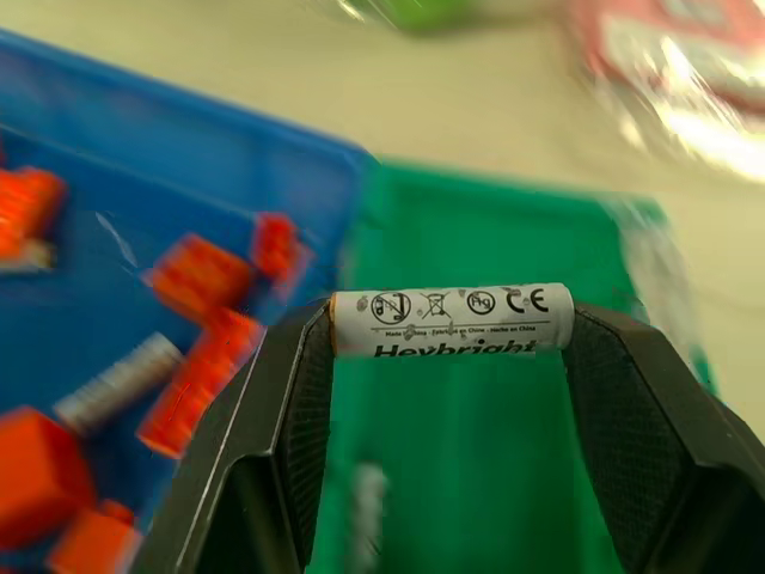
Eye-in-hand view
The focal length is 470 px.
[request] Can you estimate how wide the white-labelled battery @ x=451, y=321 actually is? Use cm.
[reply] 1.3
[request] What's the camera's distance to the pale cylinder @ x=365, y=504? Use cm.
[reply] 15.2
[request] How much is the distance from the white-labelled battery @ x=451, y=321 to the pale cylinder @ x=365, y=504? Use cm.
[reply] 9.0
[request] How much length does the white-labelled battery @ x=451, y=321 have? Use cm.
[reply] 4.6
